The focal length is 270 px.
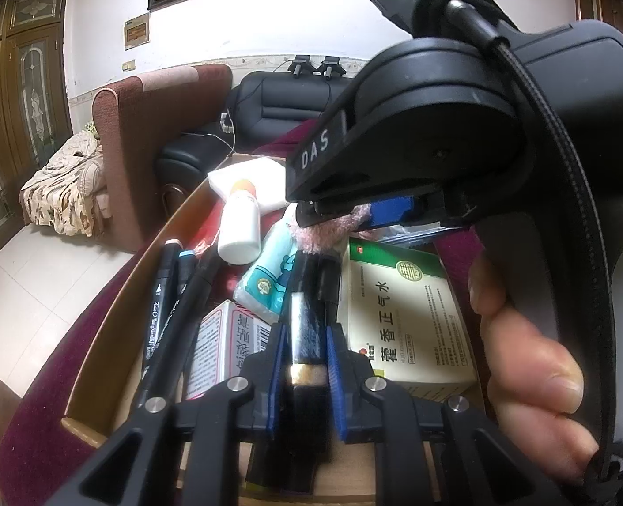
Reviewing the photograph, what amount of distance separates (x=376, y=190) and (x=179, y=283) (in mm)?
135

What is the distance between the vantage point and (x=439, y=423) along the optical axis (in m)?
0.060

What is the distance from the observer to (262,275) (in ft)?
0.526

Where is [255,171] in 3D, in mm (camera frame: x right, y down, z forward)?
(-54, -78, 250)

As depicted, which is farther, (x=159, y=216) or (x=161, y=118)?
(x=159, y=216)

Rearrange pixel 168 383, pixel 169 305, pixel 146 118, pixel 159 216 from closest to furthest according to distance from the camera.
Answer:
1. pixel 168 383
2. pixel 169 305
3. pixel 146 118
4. pixel 159 216

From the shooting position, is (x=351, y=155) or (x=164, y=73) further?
(x=164, y=73)

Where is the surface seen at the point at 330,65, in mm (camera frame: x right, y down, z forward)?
(113, -1099, 1310)

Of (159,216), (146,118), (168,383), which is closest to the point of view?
(168,383)

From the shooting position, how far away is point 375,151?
2.47 inches

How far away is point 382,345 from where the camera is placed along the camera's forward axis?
0.121 m

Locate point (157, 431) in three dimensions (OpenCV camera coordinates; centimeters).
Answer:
(-3.9, 4.5, 5.0)

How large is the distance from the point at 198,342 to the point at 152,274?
0.070 metres

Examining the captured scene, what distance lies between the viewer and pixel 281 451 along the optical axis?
0.092 meters

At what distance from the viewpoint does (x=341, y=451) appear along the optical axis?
11.5 centimetres

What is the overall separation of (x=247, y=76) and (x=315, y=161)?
1745 mm

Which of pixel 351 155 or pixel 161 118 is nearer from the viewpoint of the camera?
pixel 351 155

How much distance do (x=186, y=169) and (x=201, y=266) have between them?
115.2 cm

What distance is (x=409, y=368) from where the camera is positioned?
0.371 feet

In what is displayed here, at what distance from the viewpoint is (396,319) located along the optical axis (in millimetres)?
135

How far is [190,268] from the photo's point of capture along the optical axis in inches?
6.56

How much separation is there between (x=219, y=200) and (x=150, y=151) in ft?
3.751

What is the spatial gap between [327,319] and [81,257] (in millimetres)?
1909
